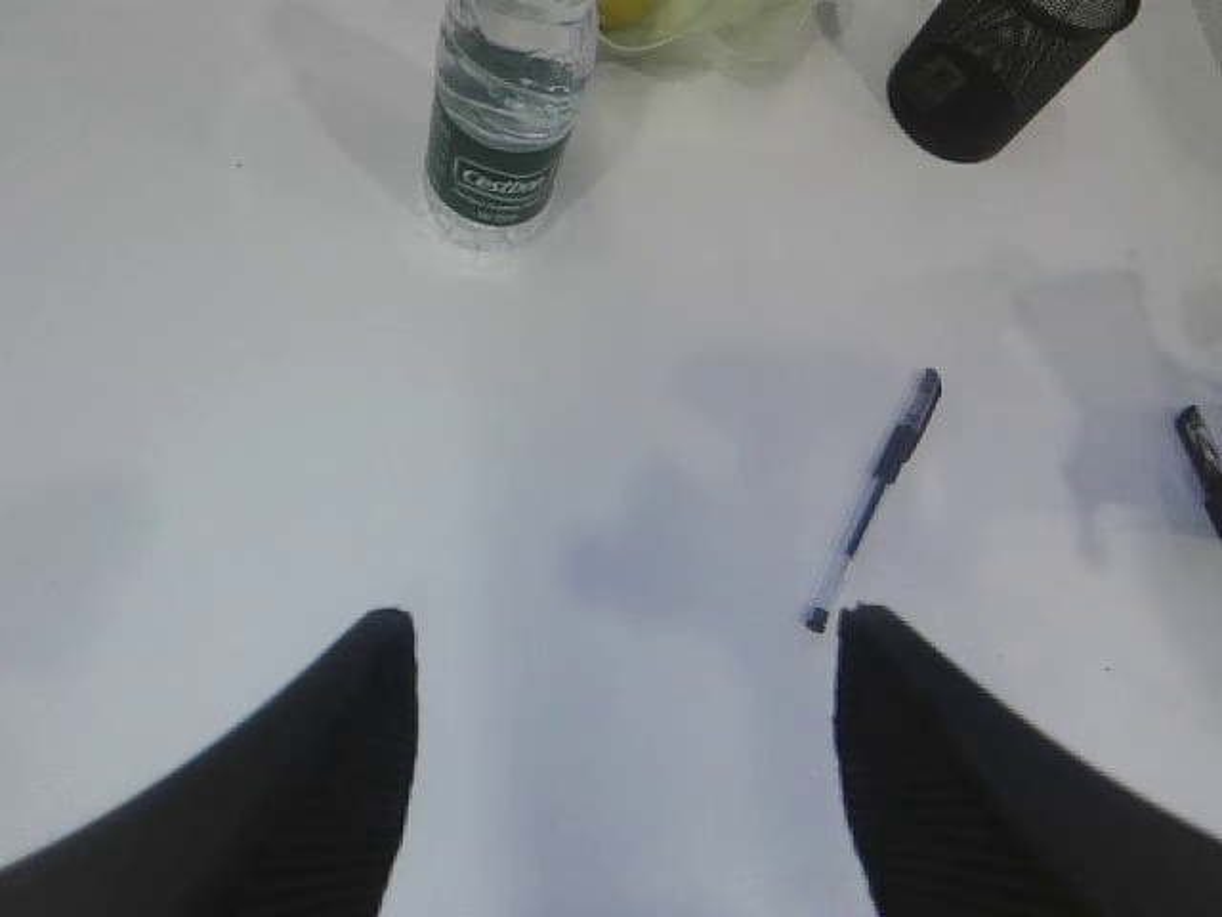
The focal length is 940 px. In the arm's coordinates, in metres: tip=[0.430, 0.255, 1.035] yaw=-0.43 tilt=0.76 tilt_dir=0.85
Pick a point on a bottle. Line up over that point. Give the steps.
Bottle: at (501, 115)
Spot straight below the gripper: (436, 743)
Gap right in the picture ≈ -0.001 m
Gap up in the picture ≈ 0.220 m
Picture right, in the arm's axes = (cos(yaw), sin(yaw)) = (cos(-0.43), sin(-0.43)) = (0.909, -0.417)
Picture up, in the arm's axes = (-sin(yaw), cos(yaw)) = (0.417, 0.909)
Move = gap right · picture right + gap up · picture up = -0.001 · (0.909, -0.417) + 0.220 · (0.417, 0.909) = (0.091, 0.200) m
Goal = tip + move = (0.430, 0.255) + (0.091, 0.200) = (0.521, 0.455) m
Distance to move = √(0.091² + 0.200²) = 0.220 m
Lined up already (within 0.02 m)? 0.220 ≥ 0.02, so no
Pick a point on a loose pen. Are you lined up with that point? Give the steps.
Loose pen: at (877, 497)
Spot straight below the gripper: (436, 743)
Gap right in the picture ≈ 0.195 m
Gap up in the picture ≈ 0.112 m
Picture right, in the arm's axes = (cos(yaw), sin(yaw)) = (cos(-0.43), sin(-0.43)) = (0.909, -0.417)
Picture up, in the arm's axes = (-sin(yaw), cos(yaw)) = (0.417, 0.909)
Move = gap right · picture right + gap up · picture up = 0.195 · (0.909, -0.417) + 0.112 · (0.417, 0.909) = (0.224, 0.020) m
Goal = tip + move = (0.430, 0.255) + (0.224, 0.020) = (0.654, 0.275) m
Distance to move = √(0.224² + 0.020²) = 0.225 m
Lined up (within 0.02 m)? 0.225 ≥ 0.02, so no
